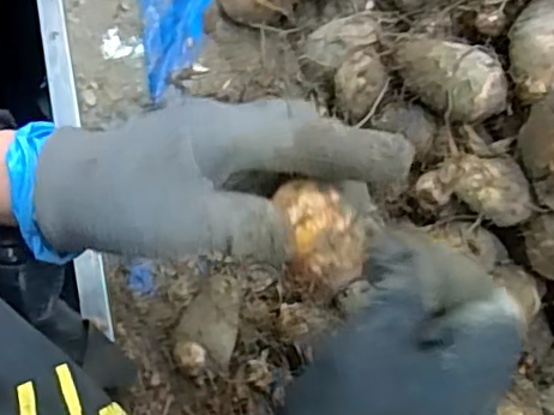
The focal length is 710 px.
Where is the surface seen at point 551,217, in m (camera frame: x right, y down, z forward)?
(0.156, 0.006, 0.423)

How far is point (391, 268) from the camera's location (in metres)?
0.293

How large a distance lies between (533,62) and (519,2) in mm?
44

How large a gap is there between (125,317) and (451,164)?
0.238 metres

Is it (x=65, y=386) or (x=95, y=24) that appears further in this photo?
(x=95, y=24)

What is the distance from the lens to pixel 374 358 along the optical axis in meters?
0.272

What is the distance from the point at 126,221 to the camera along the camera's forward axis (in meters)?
0.287

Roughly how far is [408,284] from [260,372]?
19.5cm

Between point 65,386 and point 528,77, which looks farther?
point 528,77

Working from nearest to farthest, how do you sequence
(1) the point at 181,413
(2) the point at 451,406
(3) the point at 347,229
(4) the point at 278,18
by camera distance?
(2) the point at 451,406 < (3) the point at 347,229 < (1) the point at 181,413 < (4) the point at 278,18

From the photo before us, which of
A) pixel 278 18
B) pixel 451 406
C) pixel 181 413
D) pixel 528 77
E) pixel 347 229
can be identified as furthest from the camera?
pixel 278 18

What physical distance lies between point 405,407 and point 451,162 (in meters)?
0.192

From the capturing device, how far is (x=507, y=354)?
27.2 cm

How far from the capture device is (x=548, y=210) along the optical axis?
42.3cm

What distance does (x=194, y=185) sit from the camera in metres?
0.287

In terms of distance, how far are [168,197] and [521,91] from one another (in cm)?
23.7

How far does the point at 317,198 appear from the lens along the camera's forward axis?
0.297 metres

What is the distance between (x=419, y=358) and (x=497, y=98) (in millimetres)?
211

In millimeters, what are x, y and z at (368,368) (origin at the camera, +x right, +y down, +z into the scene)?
(34, 61, 270)

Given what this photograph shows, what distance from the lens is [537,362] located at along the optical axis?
457 mm

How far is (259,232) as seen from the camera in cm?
28.9

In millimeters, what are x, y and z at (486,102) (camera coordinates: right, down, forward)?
(121, -61, 428)

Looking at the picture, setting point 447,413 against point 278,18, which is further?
point 278,18
